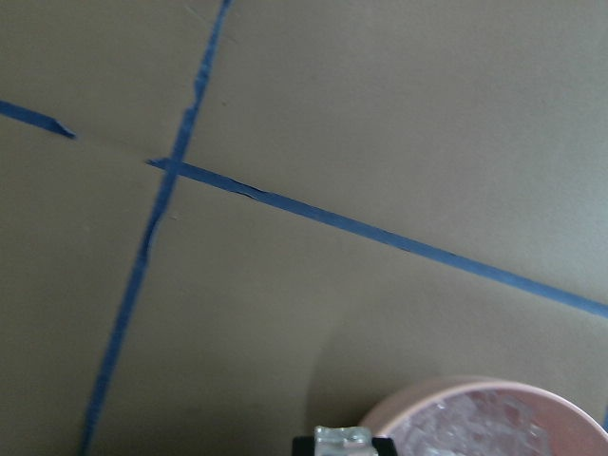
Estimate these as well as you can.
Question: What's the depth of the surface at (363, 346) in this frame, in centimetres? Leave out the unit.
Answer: 34.9

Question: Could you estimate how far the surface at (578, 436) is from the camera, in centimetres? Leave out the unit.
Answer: 29.0

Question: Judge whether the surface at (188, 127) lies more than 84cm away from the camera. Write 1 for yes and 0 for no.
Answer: 0

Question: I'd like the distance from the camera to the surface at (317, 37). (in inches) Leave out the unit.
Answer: 13.7

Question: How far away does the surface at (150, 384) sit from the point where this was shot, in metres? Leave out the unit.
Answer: 0.331

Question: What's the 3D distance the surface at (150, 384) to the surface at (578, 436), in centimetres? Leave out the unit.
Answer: 30.1

